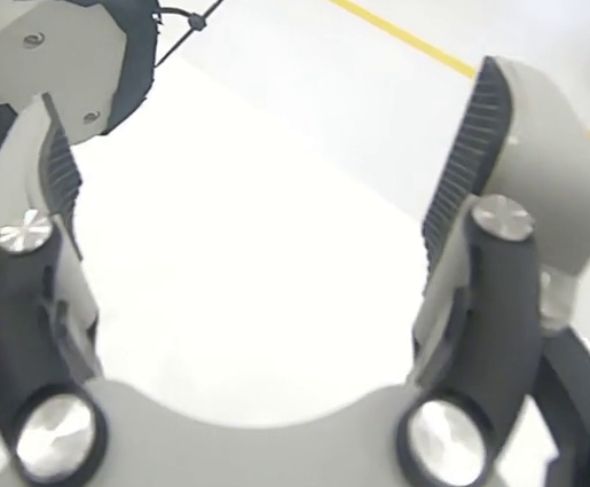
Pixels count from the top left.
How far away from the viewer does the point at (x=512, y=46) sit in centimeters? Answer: About 233cm
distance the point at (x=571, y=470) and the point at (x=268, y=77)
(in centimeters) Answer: About 174cm
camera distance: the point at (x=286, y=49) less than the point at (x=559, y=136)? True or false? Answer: False
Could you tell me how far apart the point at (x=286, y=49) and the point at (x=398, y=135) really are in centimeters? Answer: About 54cm
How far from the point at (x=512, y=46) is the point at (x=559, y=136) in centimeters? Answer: About 261cm
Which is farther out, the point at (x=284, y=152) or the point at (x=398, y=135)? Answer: The point at (x=398, y=135)
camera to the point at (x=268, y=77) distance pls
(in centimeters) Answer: About 171cm
